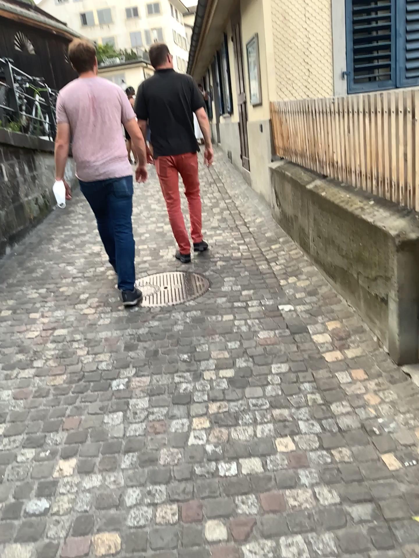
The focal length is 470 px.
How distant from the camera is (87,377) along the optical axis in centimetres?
265

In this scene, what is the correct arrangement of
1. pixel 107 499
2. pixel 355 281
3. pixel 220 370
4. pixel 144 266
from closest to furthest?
pixel 107 499 < pixel 220 370 < pixel 355 281 < pixel 144 266

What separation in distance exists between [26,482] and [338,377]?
61.1 inches

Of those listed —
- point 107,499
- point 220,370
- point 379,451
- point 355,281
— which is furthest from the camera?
point 355,281

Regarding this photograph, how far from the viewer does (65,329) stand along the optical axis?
3.24 meters

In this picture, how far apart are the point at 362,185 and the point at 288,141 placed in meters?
1.88

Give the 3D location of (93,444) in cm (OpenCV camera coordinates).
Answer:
(-53, 76, 212)

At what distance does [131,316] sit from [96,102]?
4.93ft

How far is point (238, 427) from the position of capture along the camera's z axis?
216cm

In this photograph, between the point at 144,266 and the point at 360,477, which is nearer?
the point at 360,477

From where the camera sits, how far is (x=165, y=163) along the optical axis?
13.2 feet

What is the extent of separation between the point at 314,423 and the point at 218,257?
7.77 ft

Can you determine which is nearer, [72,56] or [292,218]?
[72,56]

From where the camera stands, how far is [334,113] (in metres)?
3.05

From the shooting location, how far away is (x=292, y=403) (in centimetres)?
228

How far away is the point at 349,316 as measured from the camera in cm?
299

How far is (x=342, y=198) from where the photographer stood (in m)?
3.02

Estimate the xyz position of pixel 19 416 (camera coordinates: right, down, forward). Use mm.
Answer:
(-970, 708, 2373)

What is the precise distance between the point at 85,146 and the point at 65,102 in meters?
0.33

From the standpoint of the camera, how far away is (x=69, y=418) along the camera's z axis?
231cm

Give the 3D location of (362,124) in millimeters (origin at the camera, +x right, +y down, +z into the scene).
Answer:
(857, -865, 2631)

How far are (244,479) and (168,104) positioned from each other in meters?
3.03
